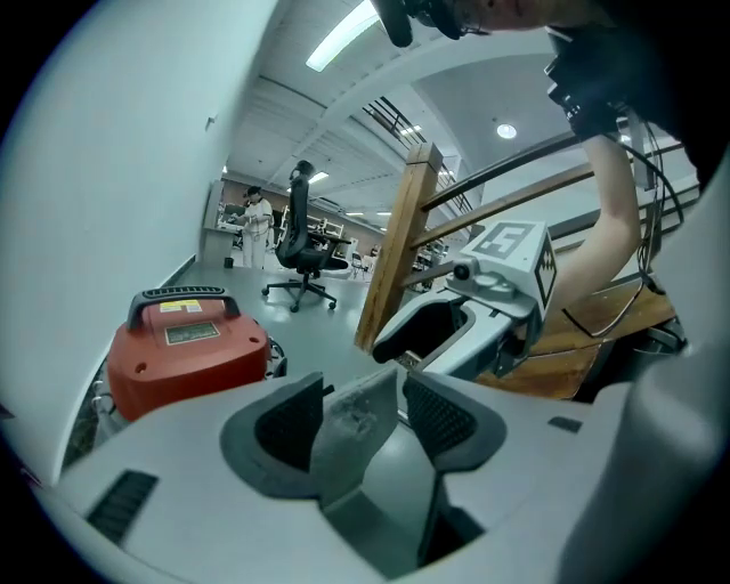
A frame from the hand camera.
Input: How far would I have to move to get from point 361,148 to point 415,200 in a straight line (feet)?
Output: 8.8
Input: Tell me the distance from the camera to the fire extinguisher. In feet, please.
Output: Not found
Input: Locate the wooden post and estimate the distance from the camera (feet).
Output: 394,245, 3.0 ft
Input: Depth of point 310,157 minus depth of point 256,317 (feet)?
Output: 8.0
